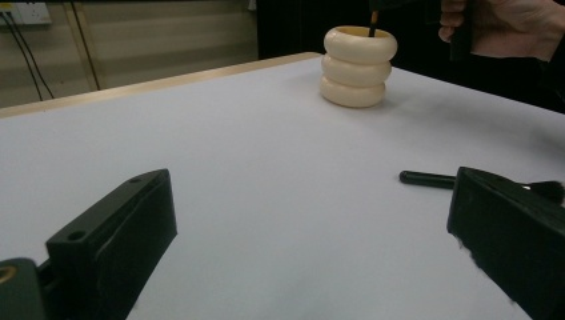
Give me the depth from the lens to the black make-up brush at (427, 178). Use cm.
28 centimetres

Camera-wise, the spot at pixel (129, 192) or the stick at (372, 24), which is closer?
the spot at pixel (129, 192)

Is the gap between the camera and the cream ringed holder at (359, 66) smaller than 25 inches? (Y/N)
Y

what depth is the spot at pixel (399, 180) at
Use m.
0.29 metres

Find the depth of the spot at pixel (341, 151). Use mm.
326 millimetres

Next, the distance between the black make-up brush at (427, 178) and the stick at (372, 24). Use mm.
249 millimetres

